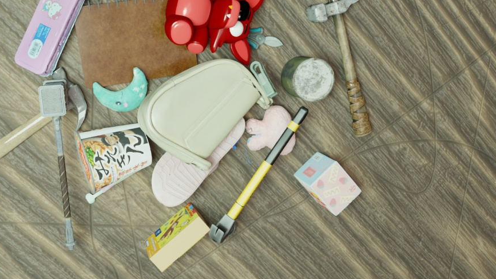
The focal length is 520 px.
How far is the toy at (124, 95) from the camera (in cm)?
102.8
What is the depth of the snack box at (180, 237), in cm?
107.4
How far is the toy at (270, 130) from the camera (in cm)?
110.9
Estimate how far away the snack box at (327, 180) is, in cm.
112.8
